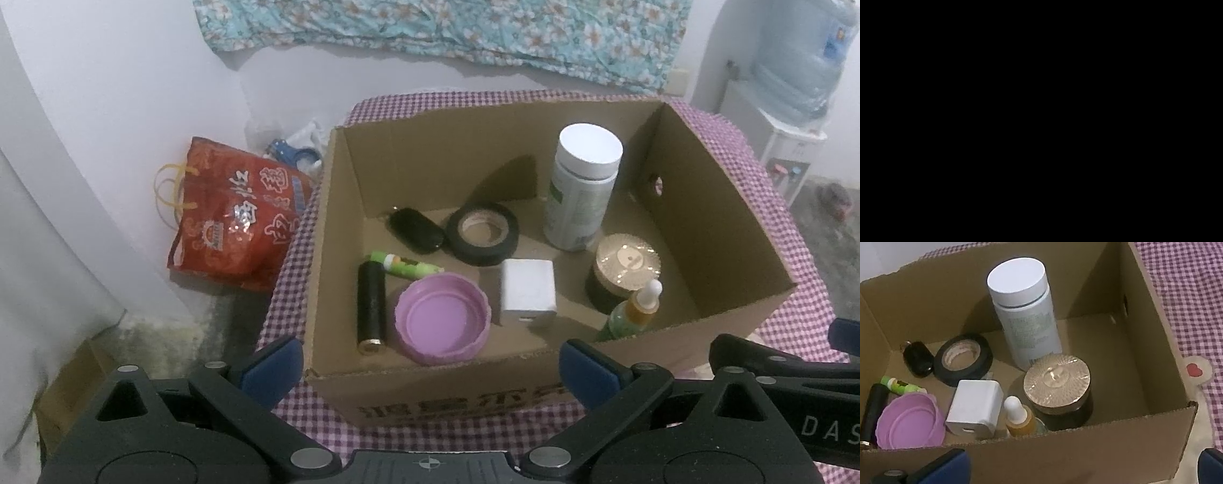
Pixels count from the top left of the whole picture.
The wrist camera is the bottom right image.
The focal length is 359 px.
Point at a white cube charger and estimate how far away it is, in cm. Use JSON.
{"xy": [975, 408], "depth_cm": 29.4}
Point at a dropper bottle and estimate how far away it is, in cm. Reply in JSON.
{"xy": [1019, 418], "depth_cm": 21.6}
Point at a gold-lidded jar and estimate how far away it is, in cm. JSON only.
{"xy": [1058, 387], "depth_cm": 28.0}
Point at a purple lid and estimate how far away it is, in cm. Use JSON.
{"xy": [909, 425], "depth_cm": 31.1}
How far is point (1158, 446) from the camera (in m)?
0.210
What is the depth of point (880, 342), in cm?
36.5
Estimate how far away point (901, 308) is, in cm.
34.9
